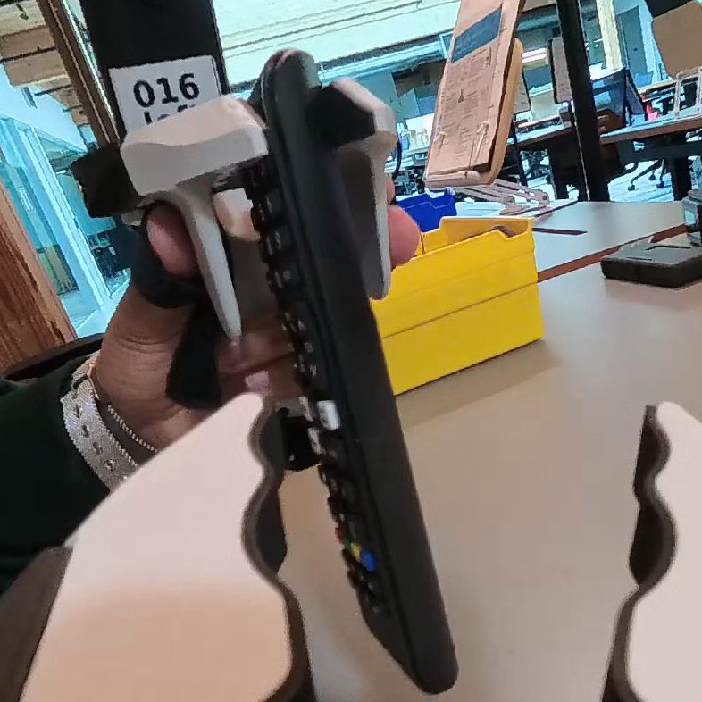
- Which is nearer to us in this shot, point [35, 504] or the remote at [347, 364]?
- the remote at [347, 364]
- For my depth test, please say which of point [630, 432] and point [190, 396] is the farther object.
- point [630, 432]
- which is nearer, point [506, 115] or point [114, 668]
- point [114, 668]
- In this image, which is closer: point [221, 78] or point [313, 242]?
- point [313, 242]
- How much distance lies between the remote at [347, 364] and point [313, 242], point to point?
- 3.1 centimetres
